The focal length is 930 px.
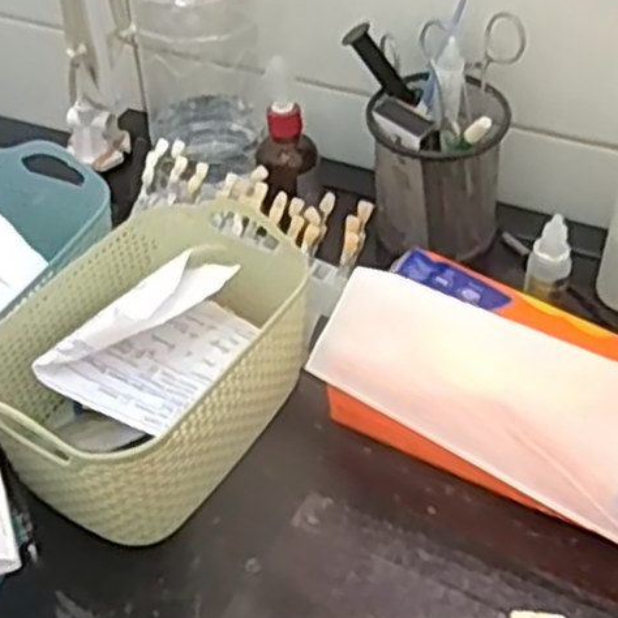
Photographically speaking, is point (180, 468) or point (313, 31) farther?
point (313, 31)

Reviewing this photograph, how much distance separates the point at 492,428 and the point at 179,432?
149mm

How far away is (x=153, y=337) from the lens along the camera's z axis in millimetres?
495

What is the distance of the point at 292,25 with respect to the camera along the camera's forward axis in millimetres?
684

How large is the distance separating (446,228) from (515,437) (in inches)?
7.70

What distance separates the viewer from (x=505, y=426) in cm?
45.2

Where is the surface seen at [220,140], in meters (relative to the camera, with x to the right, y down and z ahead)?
(-0.066, -0.126, 0.681)

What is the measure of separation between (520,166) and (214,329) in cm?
28.9

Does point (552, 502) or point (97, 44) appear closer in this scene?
point (552, 502)

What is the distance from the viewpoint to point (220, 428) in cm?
45.1

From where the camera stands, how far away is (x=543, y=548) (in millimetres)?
454

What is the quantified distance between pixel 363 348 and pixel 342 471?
0.067 meters

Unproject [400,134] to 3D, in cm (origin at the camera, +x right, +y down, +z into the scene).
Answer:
(5.7, -10.9, 57.5)

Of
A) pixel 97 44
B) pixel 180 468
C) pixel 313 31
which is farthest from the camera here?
pixel 313 31

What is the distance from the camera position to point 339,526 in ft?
1.541

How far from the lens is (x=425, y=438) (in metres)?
0.469

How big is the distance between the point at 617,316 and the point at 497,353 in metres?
0.149

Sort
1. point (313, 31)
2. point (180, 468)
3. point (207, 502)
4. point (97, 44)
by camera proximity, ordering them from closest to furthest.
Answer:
1. point (180, 468)
2. point (207, 502)
3. point (97, 44)
4. point (313, 31)

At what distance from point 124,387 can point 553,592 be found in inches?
8.72

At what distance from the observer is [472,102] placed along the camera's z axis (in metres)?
0.590

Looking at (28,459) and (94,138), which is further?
(94,138)

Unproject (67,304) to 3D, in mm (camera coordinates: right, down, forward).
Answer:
(-130, -3, 493)

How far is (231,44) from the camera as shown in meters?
0.591
